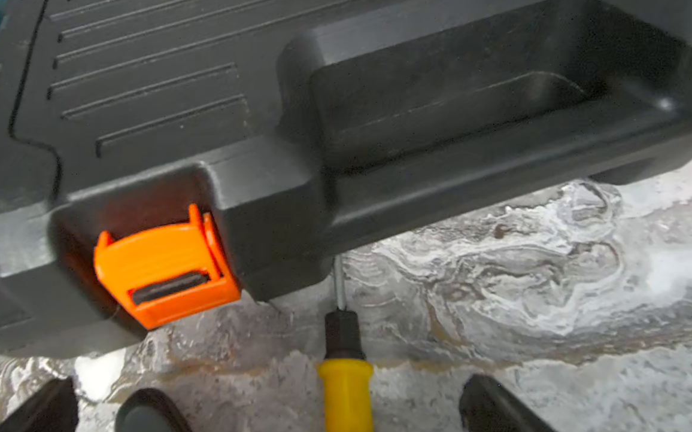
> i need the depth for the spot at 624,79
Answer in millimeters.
Its depth is about 161 mm.
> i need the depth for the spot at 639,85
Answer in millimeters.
Its depth is about 158 mm.
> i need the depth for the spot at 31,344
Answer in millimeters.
Its depth is about 120 mm.
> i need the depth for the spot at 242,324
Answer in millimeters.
Its depth is about 160 mm.
